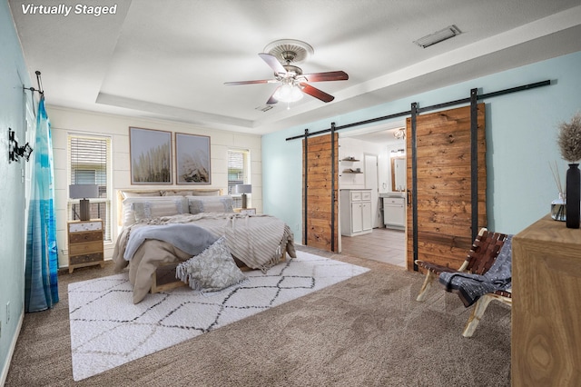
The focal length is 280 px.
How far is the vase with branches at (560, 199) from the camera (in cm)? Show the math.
Edges: (554, 160), (555, 220)
True size ~ 28.5 cm
Size in pixels = sqrt((555 - 554)**2 + (220 - 160)**2) = 60 px
Depth = focal length * true size / size in pixels = 280 * 28.5 / 60 = 133.0 cm
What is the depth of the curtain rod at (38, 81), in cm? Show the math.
Edges: (39, 70), (39, 96)
True size ~ 30.4 cm
Size in pixels = 96 - 70 = 26 px
Depth = focal length * true size / size in pixels = 280 * 30.4 / 26 = 327.4 cm
